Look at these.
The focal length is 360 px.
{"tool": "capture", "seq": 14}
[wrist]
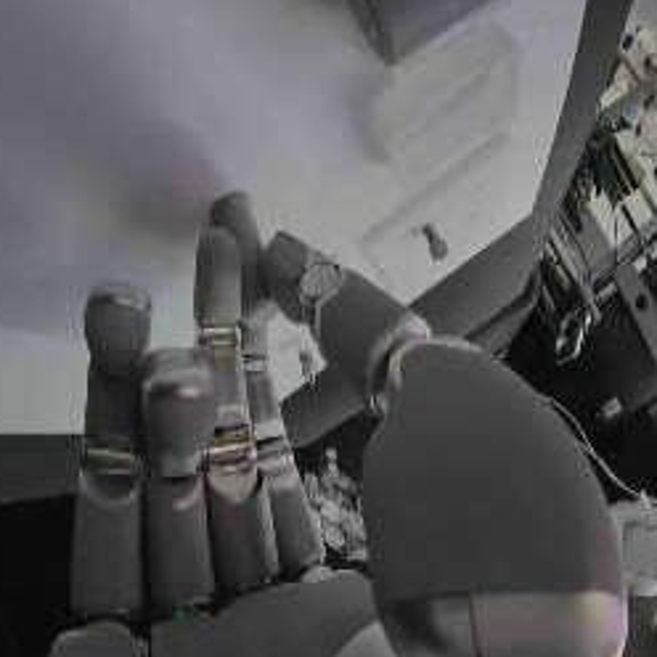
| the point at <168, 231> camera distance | 4.9 inches |
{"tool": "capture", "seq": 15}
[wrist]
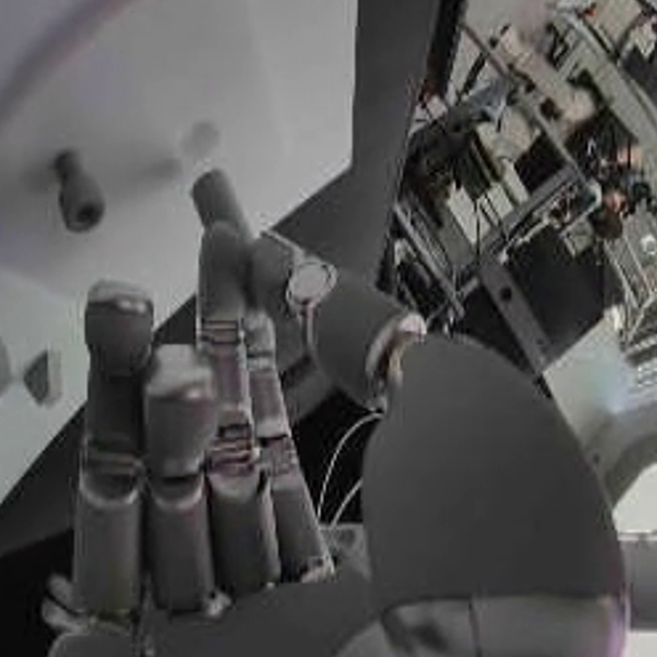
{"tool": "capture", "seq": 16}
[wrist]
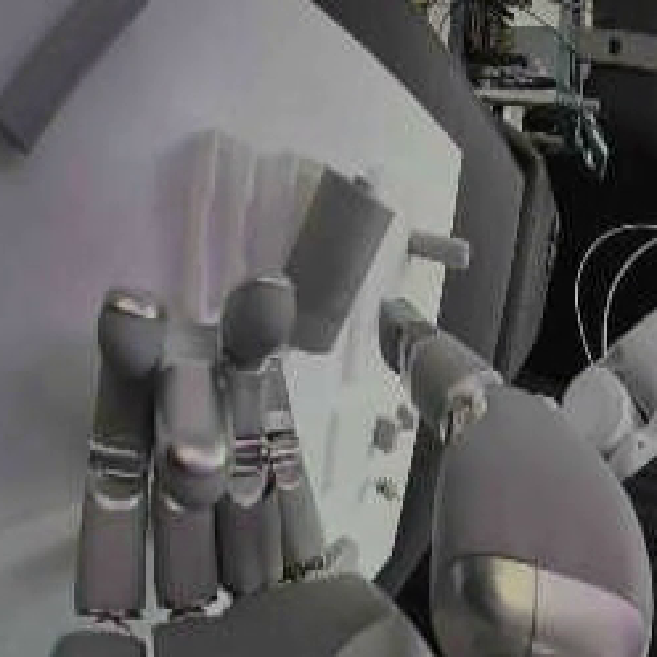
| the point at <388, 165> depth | 8.4 inches |
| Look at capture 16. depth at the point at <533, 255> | 40.6 inches |
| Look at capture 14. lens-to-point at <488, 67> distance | 5.2 inches |
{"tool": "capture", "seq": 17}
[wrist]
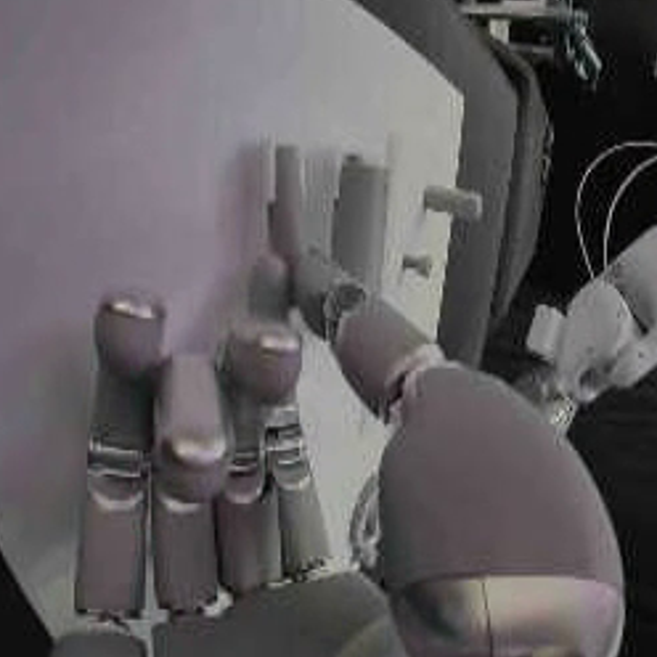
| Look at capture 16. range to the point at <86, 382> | 3.9 inches |
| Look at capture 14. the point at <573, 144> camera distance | 10.1 inches |
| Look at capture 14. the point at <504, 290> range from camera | 22.8 inches |
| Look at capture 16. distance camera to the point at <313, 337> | 6.0 inches |
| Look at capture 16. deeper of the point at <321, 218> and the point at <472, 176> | the point at <472, 176> |
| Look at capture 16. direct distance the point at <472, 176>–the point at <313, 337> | 11.7 inches |
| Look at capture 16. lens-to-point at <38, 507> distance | 3.5 inches |
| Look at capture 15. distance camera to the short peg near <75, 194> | 3.4 inches |
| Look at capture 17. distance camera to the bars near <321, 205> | 6.5 inches |
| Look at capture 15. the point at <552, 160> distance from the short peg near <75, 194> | 58.7 inches |
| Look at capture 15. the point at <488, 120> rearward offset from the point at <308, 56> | 38.5 inches |
